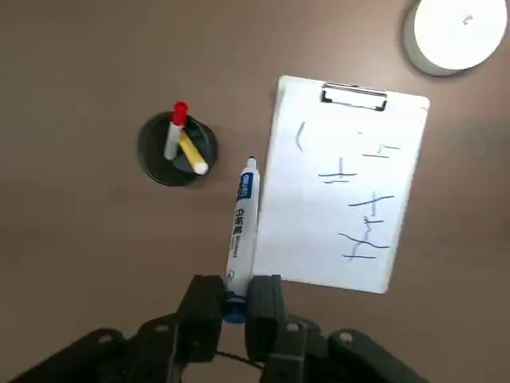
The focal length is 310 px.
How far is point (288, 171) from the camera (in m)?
0.467
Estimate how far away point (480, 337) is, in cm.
50.4
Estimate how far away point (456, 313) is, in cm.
49.8
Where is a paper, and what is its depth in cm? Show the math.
Position in the image: (340, 169)
Opposite edges: (323, 284), (351, 108)
Apparent size = sqrt((351 - 323)**2 + (284 - 108)**2) = 178 px
True size ~ 27.6 cm
Distance from the camera = focal length * true size / apparent size = 310 * 27.6 / 178 = 48.1 cm
